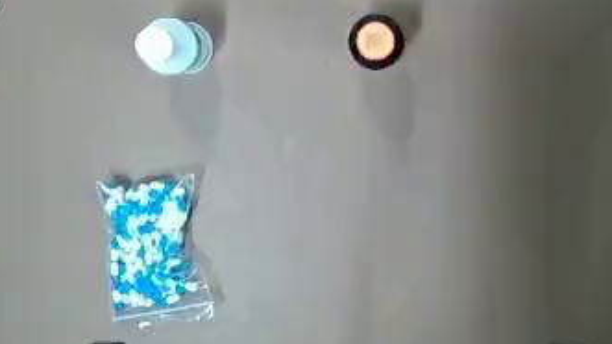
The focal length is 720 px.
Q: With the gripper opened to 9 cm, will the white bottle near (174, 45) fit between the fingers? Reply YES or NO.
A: YES
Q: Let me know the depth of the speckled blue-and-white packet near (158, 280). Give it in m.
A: The depth is 0.656 m.
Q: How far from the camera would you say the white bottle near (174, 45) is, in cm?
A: 55.7 cm from the camera.
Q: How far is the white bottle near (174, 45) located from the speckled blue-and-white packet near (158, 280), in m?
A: Somewhere around 0.231 m.
